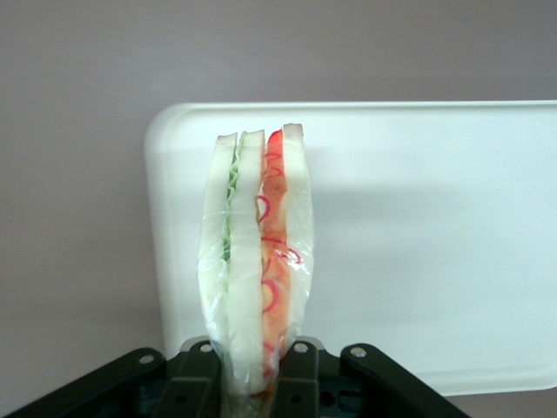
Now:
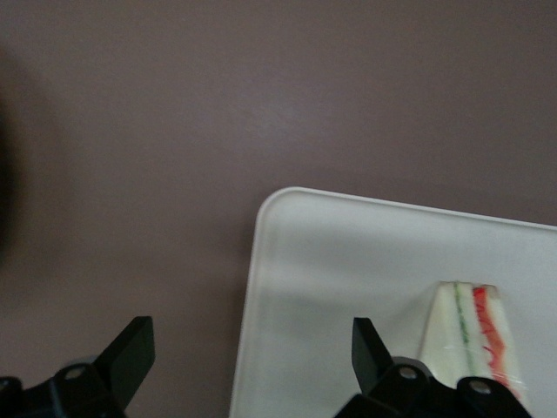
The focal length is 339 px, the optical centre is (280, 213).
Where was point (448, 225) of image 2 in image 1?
[369, 122]
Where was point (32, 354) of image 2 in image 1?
out of view
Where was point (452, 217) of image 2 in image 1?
[372, 113]
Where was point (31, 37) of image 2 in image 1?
out of view
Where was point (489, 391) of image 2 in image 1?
on the gripper
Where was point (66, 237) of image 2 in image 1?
out of view
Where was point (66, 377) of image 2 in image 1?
on the gripper
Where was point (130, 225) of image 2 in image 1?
[8, 191]
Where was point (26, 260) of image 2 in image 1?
out of view
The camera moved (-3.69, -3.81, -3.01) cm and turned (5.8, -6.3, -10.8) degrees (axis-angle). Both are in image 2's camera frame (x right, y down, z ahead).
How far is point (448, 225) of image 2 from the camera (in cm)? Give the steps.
Same point in image 1: (369, 122)
Lens distortion: small
With the camera's turn undone = (369, 122) rotated by (-5.8, 6.3, 10.8) degrees = (421, 177)
Disparity in y = 177 - 225 = -48 px
Pixels from centre = 177 - 213 = -36 px
Depth = (focal length * move down - pixels from centre * move ahead) / disparity = (339 * (-3.81) - (-36) * (-3.01)) / (-48) = (-1291.59 - 108.36) / (-48) = -1399.95 / (-48) = 29.2 cm
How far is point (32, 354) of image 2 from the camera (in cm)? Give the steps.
Same point in image 1: out of view, so can't triangulate
Estimated depth ~ 33.9 cm
